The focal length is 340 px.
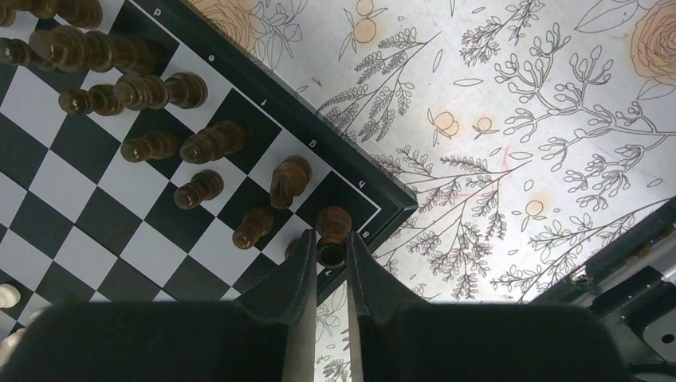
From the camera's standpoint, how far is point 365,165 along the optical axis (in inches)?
6.76

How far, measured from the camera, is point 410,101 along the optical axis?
175mm

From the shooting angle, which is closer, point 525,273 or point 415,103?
point 415,103

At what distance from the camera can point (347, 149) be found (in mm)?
170

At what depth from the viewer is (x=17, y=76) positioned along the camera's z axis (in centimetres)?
17.7

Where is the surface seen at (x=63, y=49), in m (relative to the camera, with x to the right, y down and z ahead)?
(-0.096, -0.051, 0.118)

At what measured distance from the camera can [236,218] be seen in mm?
187

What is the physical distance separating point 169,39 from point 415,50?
0.390 ft

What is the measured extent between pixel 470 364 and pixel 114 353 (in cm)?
3.2

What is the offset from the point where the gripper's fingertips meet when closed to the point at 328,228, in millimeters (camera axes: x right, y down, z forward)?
(-3, -4, 6)

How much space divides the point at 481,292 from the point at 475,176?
0.072 metres

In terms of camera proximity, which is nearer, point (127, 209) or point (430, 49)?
point (430, 49)

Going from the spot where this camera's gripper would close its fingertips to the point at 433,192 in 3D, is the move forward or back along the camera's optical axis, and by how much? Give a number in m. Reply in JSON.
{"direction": "forward", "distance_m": 0.038}

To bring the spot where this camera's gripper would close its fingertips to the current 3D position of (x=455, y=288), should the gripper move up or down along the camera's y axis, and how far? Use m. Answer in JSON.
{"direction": "down", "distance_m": 0.037}

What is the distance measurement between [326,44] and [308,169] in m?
0.064

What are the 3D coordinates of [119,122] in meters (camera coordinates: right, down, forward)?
(-0.115, -0.038, 0.178)

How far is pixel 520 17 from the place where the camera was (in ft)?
0.517

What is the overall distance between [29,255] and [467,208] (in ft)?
0.871

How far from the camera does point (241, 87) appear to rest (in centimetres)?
16.6

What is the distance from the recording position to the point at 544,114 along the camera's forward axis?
0.169 m

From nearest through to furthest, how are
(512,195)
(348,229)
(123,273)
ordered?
(348,229)
(512,195)
(123,273)

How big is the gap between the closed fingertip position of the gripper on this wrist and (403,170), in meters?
0.061

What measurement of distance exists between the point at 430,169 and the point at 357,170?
4.1 cm

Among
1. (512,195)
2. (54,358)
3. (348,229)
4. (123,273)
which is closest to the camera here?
(54,358)

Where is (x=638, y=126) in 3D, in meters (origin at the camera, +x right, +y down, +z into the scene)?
(0.146, -0.033, 0.166)

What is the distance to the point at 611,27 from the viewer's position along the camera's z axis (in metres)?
0.155

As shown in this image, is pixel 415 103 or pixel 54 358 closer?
pixel 54 358
